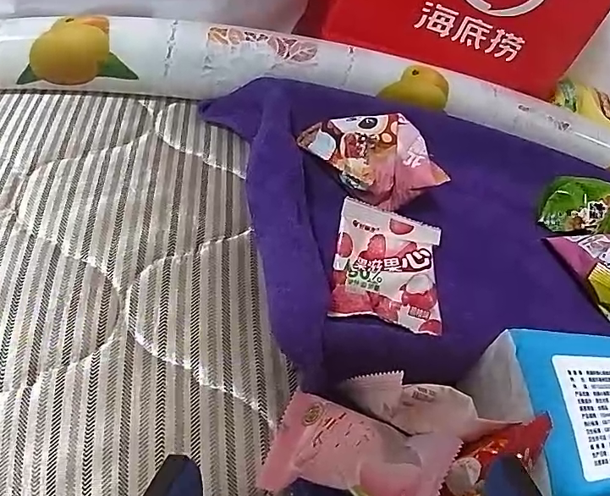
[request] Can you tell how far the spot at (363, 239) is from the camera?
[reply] It's 29.2 centimeters away.
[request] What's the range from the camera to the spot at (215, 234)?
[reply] Estimated at 29.4 centimeters.
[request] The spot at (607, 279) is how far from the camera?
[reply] Estimated at 31.3 centimeters.
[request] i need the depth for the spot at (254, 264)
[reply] It's about 28.8 centimeters away.
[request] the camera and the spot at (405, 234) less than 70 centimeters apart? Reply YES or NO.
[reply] YES
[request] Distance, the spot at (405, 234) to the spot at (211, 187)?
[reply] Just about 12.1 centimeters.
